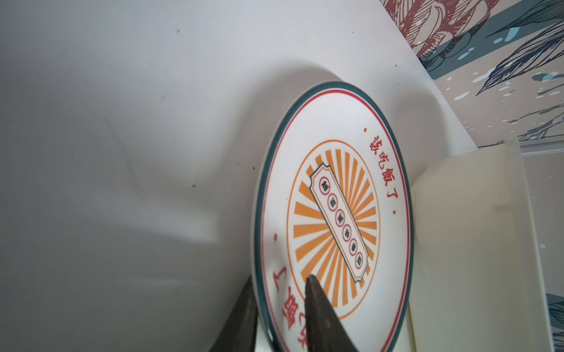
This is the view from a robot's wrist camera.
Could you estimate how much farther the plastic bin near 472,244 is from the camera than the smooth white countertop near 122,121 in centimetres? A rough figure will do.
Roughly 8 cm.
Find the distance between the spot at pixel 197,26 and the camera. Answer in centimetres. A rough figure will do.
I'd estimate 9 cm.
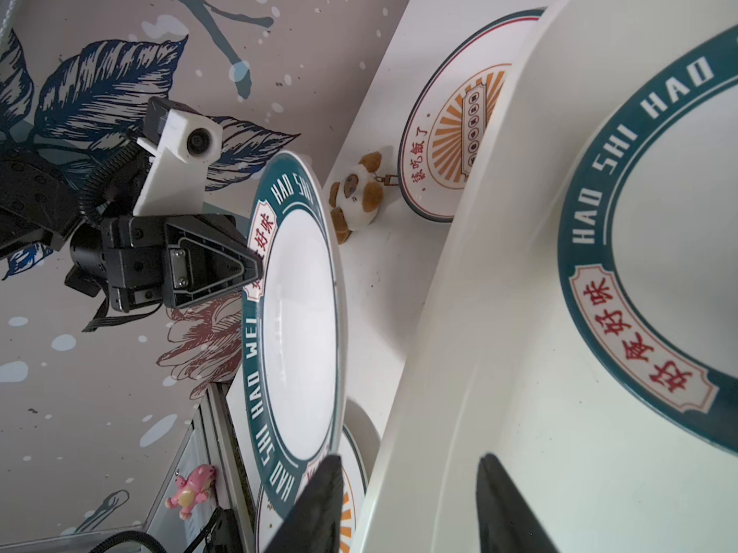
Could you estimate how much farther the plush toy near 357,194 is from the camera than the held plate near 298,332 in centimetres? A rough figure will do.
Roughly 13 cm.
Find the distance between the spot at pixel 301,5 and the camera. Answer in centimetres. A rough figure will do.
I'd estimate 47 cm.
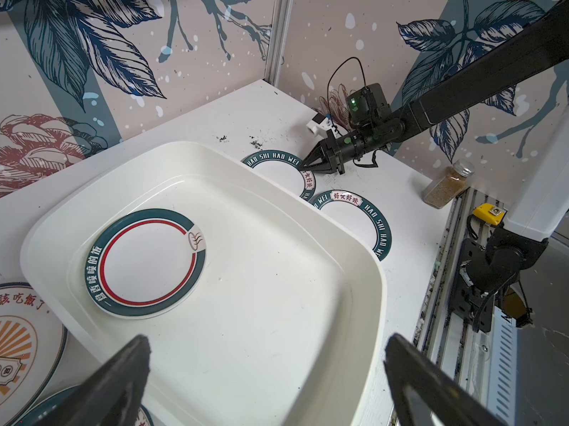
Could you estimate how much farther the spot at pixel 418,216 is from the camera than the spot at pixel 212,330 in centimetres? A rough figure will do.
Roughly 26 cm.
Find the distance between the spice jar near 448,188 and the camera. Answer in centimetres. A rough figure will do.
I'd estimate 60 cm.
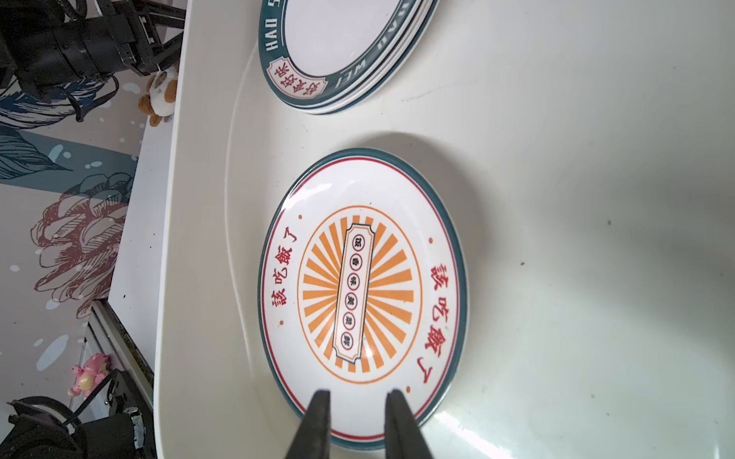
Could you estimate how much farther the spot at pixel 502,317 is from the camera than the spot at pixel 599,345 in centimetres? A rough figure will do.
Roughly 3 cm.
Find the distance between the binned sunburst plate near 361,294 and the camera. Answer in centimetres. A rough figure will do.
I'd estimate 23 cm.
